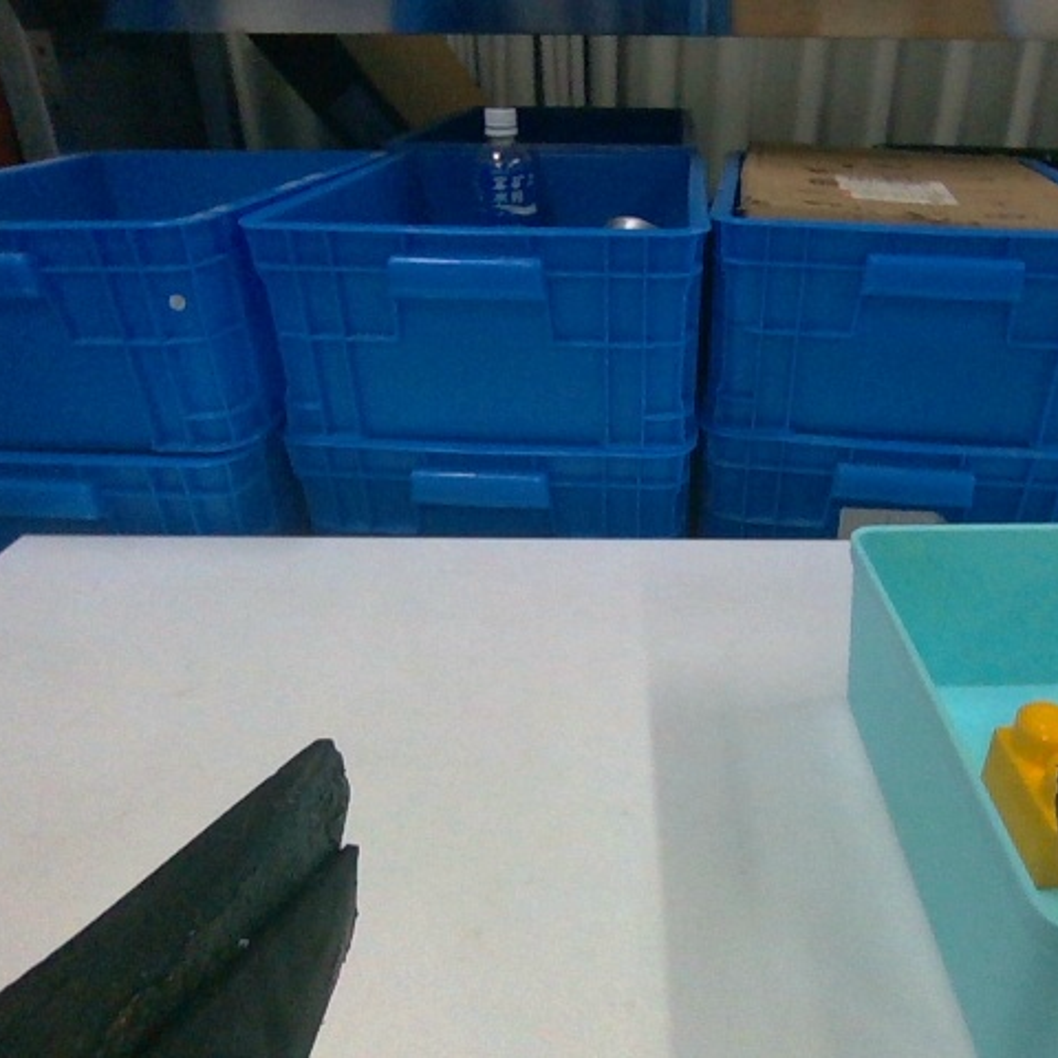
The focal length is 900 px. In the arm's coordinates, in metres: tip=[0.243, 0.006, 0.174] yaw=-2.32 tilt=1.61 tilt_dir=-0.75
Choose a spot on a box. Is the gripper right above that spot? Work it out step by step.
Box: at (884, 664)
Spot straight below the gripper: below the image
Offset right in the image ≈ 0.104 m
Offset up in the image ≈ 0.254 m
Image right, in the arm's axes = (cos(yaw), sin(yaw)) = (cos(-2.32), sin(-2.32)) = (-0.681, -0.732)
Image up, in the arm's axes = (-sin(yaw), cos(yaw)) = (0.732, -0.681)
Move = offset right × image right + offset up × image up = 0.104 × (-0.681, -0.732) + 0.254 × (0.732, -0.681) = (0.115, -0.249) m
Target = tip + move = (0.243, 0.006) + (0.115, -0.249) = (0.358, -0.243) m
Distance to move = √(0.115² + (-0.249)²) = 0.274 m
Lined up (within 0.02 m)? 0.274 ≥ 0.02, so no
